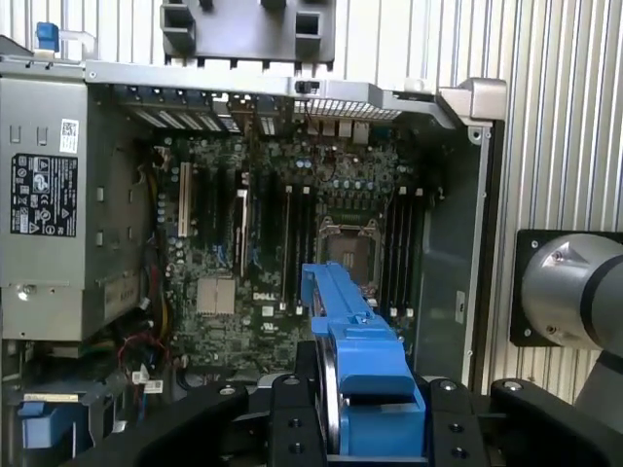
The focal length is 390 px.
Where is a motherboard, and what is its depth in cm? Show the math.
Pixel: (360, 206)
Edge pixels: (164, 254), (416, 249)
Apparent size = √((416 - 164)² + (254 - 249)²) = 252 px
True size ≈ 30.8 cm
Depth = focal length · true size / apparent size = 390 · 30.8 / 252 = 47.7 cm
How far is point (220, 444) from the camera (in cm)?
10.3
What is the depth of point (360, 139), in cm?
43.8
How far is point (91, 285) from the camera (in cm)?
33.0
